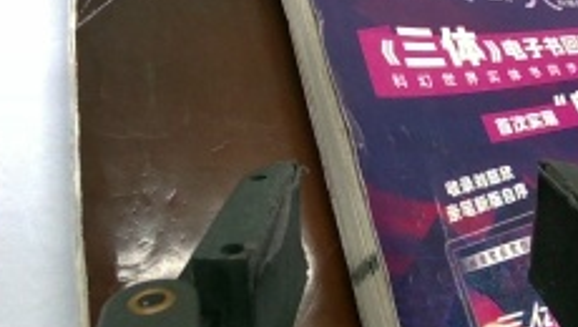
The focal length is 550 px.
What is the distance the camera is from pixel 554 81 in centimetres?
18.0

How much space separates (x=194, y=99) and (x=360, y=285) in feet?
0.231

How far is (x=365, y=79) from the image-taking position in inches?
5.96

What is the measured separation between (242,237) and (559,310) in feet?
0.183

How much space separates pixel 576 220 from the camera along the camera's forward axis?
8.0 cm

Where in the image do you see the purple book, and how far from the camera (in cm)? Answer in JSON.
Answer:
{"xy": [546, 114], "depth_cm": 17.0}

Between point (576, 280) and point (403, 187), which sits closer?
point (576, 280)

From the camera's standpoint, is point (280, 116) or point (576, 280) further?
point (280, 116)

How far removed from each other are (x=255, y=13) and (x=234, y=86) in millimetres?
32

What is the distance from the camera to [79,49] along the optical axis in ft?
0.513

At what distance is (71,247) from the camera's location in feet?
0.441

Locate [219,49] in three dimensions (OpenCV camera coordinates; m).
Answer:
(-0.020, -0.035, 0.171)

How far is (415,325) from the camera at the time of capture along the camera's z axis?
11.9 centimetres

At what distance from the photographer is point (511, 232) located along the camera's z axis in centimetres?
14.1

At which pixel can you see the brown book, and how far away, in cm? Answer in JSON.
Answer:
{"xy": [182, 114], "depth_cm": 15.6}

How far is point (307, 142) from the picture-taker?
0.162m

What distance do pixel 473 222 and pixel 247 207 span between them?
7.8cm

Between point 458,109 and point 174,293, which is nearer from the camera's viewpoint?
point 174,293

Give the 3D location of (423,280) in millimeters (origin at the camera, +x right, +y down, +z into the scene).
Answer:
(32, 28, 126)
